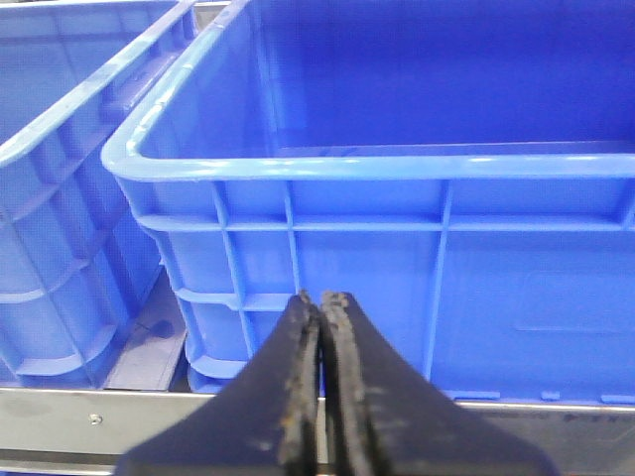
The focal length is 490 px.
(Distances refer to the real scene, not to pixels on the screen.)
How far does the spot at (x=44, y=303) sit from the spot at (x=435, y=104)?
approximately 39.3 cm
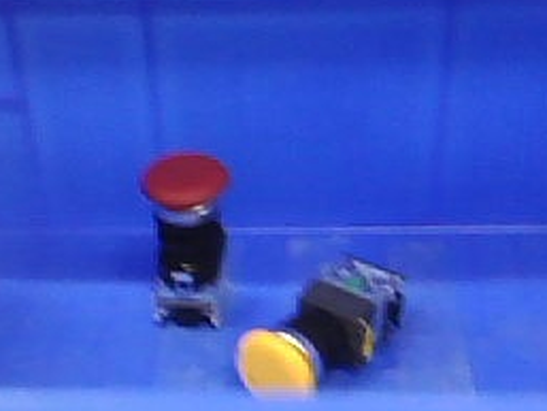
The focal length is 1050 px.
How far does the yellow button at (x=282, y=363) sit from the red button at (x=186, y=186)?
approximately 8.6 cm
